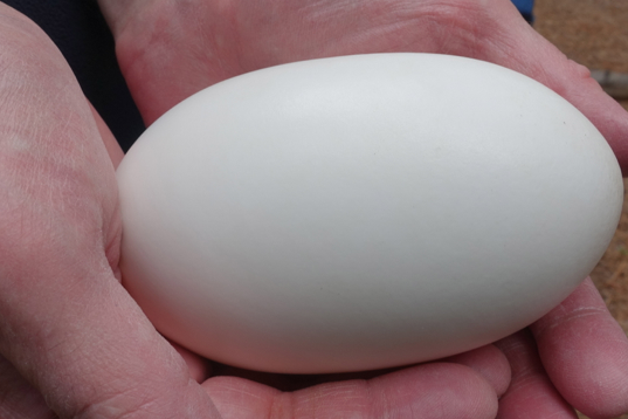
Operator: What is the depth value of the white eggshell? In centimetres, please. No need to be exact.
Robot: 19
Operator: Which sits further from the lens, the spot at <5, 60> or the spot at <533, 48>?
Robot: spot at <533, 48>
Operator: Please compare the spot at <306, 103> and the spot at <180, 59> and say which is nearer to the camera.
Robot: spot at <306, 103>
